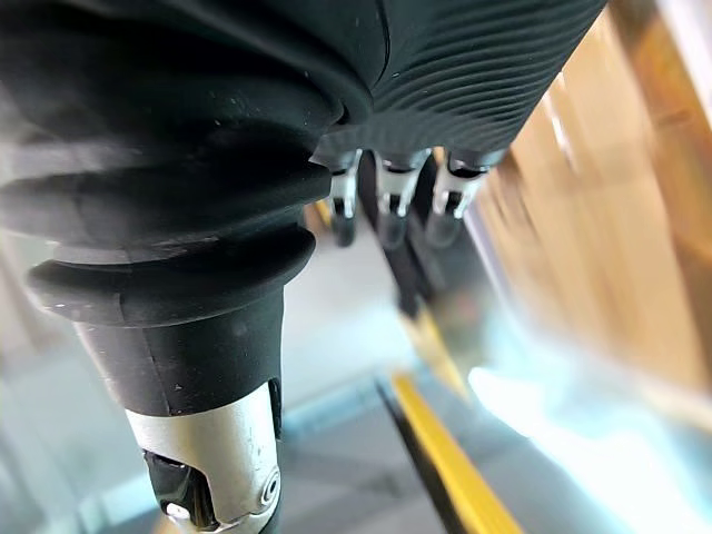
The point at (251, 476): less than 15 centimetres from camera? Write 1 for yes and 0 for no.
1
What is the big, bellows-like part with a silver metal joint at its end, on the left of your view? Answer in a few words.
A robotic thumb
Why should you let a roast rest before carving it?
Resting lets the juices settle back through the meat, so less runs out when you carve it.
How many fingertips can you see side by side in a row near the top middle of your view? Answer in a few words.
Three fingertips
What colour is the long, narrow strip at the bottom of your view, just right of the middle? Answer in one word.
Yellow
